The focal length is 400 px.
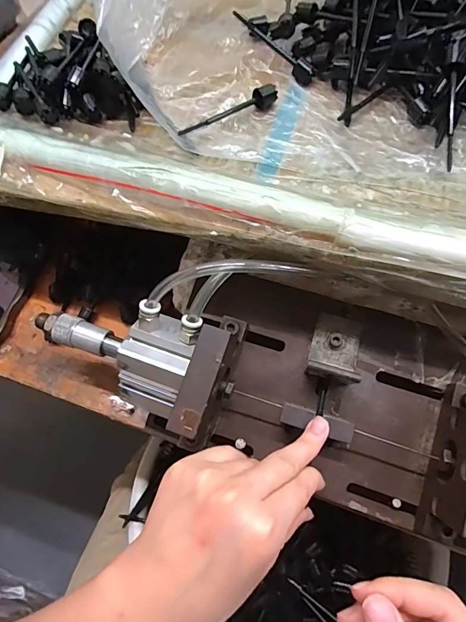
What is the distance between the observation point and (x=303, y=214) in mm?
242

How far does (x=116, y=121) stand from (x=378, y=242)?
0.225 m

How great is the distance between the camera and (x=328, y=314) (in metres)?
0.313

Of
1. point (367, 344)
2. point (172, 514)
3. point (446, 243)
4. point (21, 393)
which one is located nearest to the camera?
point (172, 514)

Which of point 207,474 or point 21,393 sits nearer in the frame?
point 207,474

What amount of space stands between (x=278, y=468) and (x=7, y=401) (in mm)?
1046

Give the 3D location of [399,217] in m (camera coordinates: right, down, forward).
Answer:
(0.103, -0.058, 0.246)

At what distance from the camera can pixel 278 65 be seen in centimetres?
33.6

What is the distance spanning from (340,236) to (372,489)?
186mm

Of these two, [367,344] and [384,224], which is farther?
[367,344]

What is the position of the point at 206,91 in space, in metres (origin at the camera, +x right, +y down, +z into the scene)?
(-0.022, -0.181, 0.326)

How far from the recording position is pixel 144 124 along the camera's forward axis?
0.313 metres

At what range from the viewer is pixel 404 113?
30.6cm

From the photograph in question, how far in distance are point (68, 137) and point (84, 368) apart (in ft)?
0.638

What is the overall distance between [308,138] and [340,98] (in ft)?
0.187

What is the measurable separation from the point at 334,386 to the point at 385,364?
0.140 feet

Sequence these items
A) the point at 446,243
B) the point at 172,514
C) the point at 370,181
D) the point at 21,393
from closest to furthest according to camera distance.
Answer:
the point at 172,514, the point at 446,243, the point at 370,181, the point at 21,393

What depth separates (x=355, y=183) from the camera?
0.902ft

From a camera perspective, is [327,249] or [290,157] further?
[290,157]

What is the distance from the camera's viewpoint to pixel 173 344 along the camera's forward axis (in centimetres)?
27.0

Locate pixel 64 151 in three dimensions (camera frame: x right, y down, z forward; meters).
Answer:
(-0.120, -0.113, 0.280)

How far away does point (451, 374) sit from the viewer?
29.3 centimetres

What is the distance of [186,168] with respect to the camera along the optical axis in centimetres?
26.4
